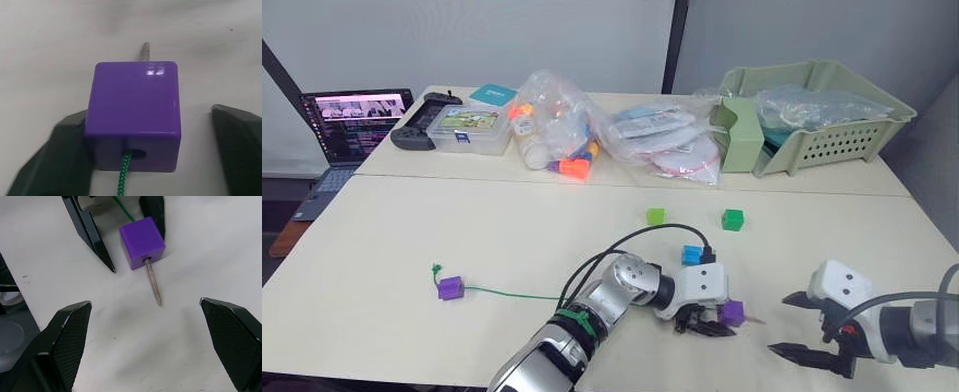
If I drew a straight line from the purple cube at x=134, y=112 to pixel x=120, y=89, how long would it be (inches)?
0.4
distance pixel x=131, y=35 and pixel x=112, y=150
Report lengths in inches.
2.8
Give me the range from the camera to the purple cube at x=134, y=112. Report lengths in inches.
3.0
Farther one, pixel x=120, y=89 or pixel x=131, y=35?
pixel x=131, y=35
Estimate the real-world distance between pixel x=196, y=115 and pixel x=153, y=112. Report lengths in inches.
1.2
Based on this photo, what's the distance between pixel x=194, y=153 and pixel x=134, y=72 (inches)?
1.5
